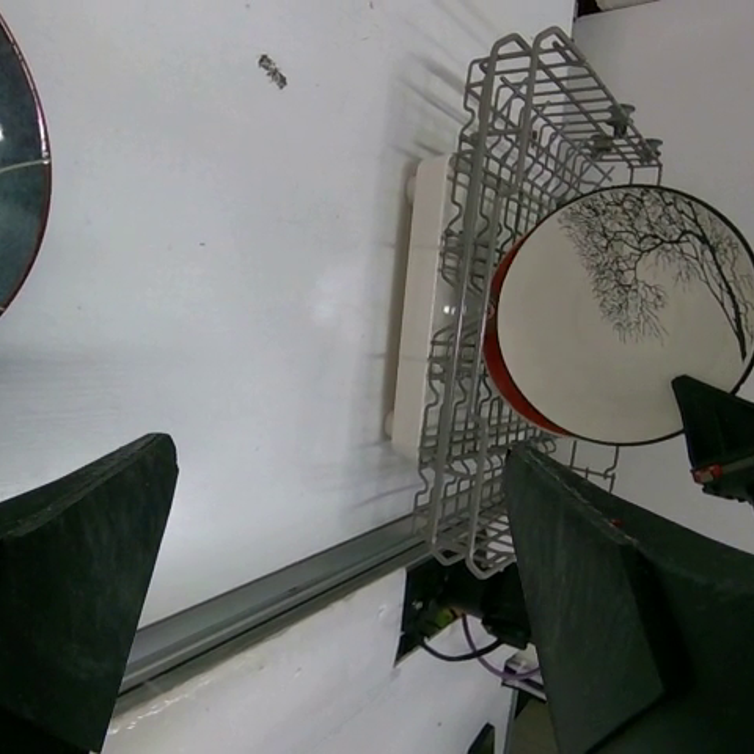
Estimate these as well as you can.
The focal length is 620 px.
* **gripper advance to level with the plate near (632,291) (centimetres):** 31
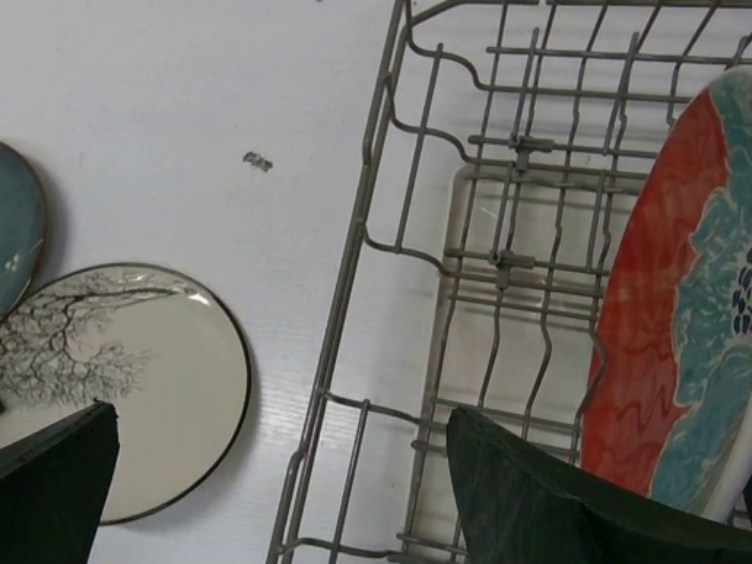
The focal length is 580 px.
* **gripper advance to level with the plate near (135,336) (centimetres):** 23
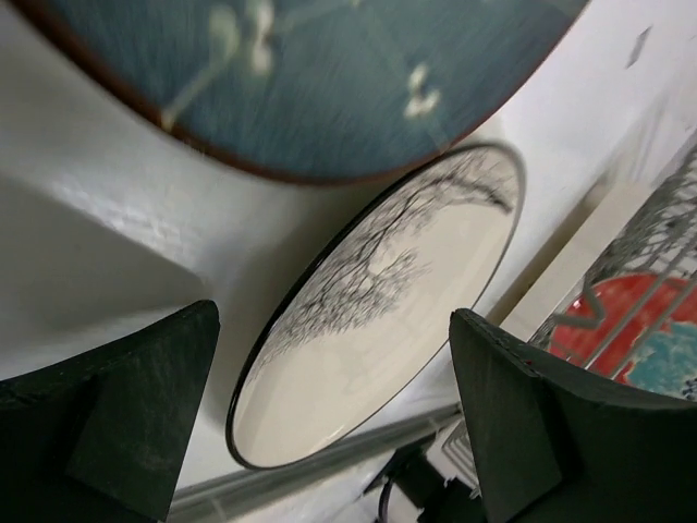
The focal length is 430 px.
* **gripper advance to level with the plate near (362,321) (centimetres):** 5
